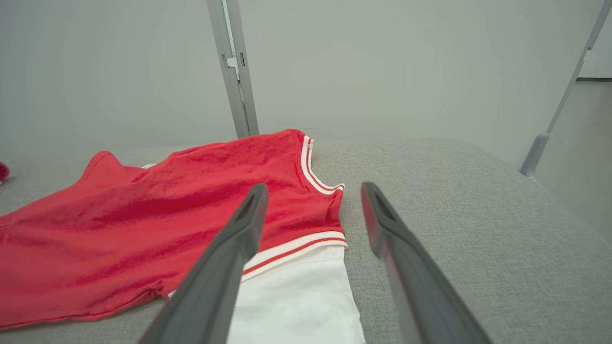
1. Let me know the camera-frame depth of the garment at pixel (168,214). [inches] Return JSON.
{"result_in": 10.7}
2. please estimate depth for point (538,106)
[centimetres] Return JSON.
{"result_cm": 71.4}
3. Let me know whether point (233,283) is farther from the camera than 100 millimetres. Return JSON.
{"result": false}
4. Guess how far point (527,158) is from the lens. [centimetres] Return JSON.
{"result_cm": 81.6}
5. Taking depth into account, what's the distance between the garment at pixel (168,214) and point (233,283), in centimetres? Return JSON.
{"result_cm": 24.6}
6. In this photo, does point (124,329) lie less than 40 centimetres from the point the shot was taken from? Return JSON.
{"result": true}
